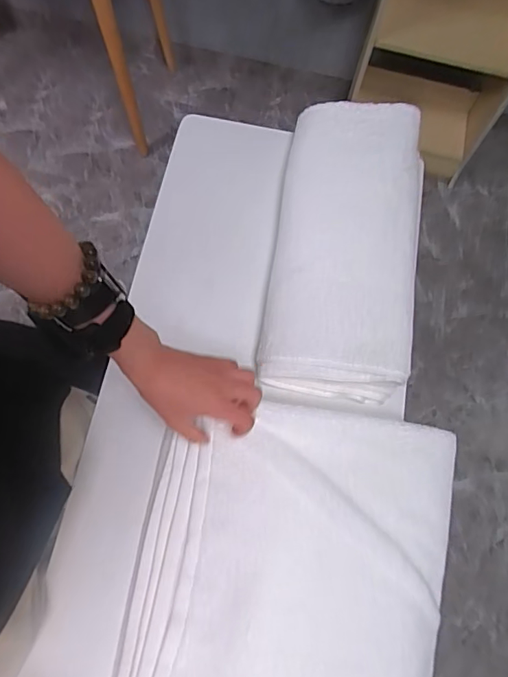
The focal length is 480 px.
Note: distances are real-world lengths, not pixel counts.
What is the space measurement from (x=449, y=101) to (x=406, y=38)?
0.32 m

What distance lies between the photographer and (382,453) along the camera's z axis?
1.851 ft

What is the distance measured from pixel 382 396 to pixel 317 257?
0.660 feet

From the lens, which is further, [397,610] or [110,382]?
[110,382]

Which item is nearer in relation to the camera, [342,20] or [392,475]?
[392,475]

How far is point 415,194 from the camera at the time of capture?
2.153 feet

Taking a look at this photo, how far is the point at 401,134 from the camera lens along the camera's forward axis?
2.187 feet

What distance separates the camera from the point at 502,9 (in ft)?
4.20

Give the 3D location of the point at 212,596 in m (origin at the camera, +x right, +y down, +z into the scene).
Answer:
(-0.045, 0.279, 0.520)

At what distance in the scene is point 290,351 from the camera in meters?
0.59

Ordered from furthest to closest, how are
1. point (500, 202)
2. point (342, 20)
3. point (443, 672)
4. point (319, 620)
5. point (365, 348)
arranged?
point (500, 202), point (342, 20), point (443, 672), point (365, 348), point (319, 620)

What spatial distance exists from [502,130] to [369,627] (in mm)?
1725

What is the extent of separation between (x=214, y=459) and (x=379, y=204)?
15.55 inches

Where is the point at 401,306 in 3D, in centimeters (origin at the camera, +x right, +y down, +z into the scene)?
(18.7, -4.1, 61.2)

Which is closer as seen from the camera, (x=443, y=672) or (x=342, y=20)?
(x=443, y=672)

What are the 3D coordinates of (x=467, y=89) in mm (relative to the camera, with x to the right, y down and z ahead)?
(687, -800, 1546)

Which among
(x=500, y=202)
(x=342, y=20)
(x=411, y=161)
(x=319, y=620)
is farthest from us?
(x=500, y=202)

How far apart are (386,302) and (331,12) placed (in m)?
1.32

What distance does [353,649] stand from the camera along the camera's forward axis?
0.51 metres

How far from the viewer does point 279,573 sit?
52.5 cm

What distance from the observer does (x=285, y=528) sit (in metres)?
0.54

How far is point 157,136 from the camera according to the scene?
1654 mm

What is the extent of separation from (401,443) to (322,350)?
0.474ft
